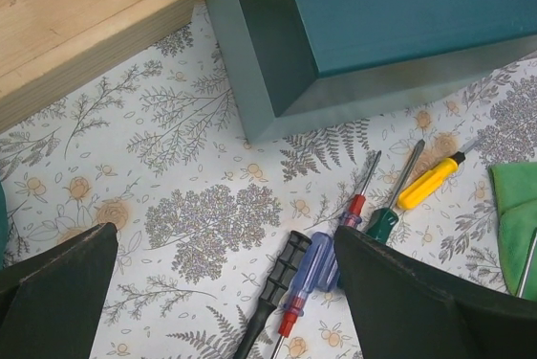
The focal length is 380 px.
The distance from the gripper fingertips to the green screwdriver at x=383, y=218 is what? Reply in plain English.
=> The green screwdriver at x=383, y=218 sits 27.1 centimetres from the gripper's fingertips.
